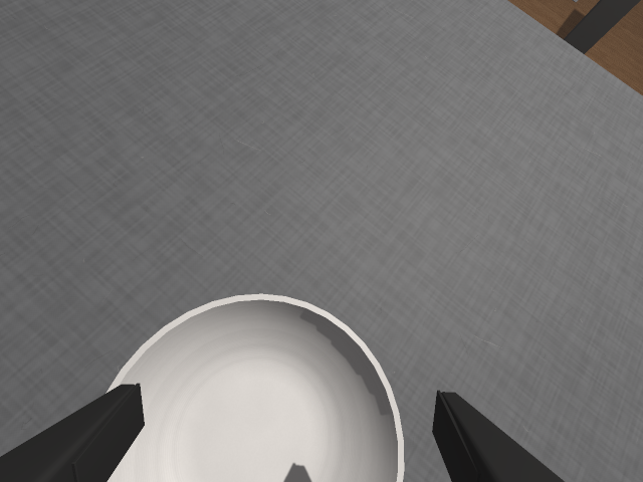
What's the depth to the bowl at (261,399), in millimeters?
Approximately 184 mm.
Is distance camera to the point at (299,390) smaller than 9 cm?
No.
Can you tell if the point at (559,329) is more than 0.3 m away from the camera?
No.
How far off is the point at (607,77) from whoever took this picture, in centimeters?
Approximately 34.3 cm.
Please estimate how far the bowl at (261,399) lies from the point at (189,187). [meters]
Approximately 0.136 m.
